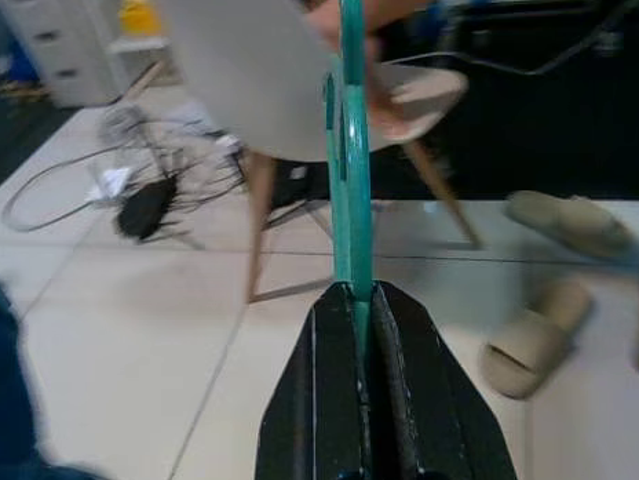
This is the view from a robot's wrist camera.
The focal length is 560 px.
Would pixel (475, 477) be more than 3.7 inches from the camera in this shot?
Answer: no
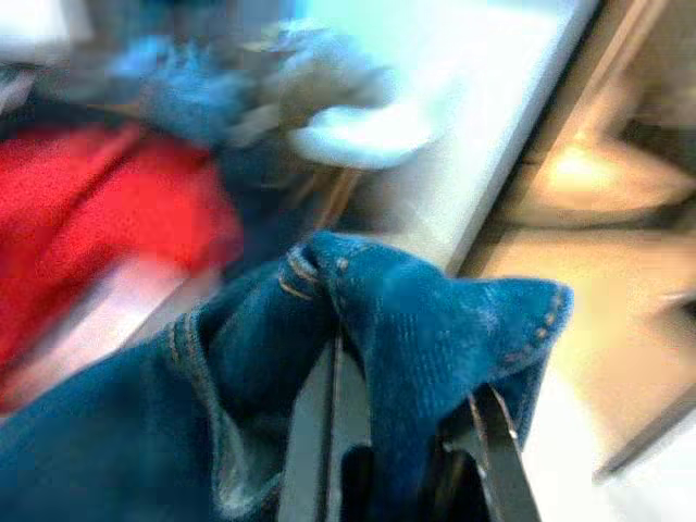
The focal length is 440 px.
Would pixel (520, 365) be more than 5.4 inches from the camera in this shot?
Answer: no
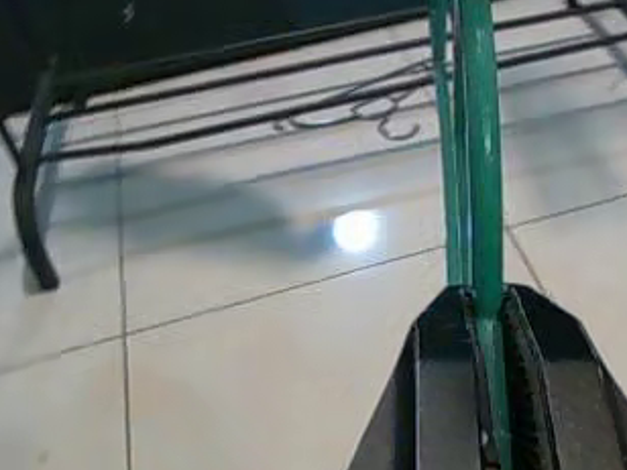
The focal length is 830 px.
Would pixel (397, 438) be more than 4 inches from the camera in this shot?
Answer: no
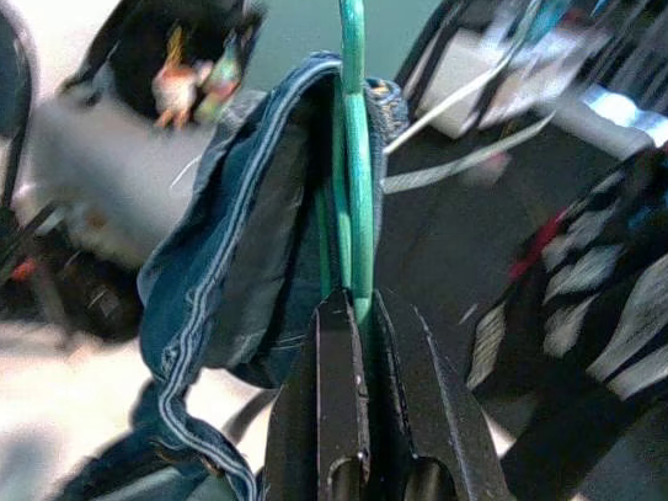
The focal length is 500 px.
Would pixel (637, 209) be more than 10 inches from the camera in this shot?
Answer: yes
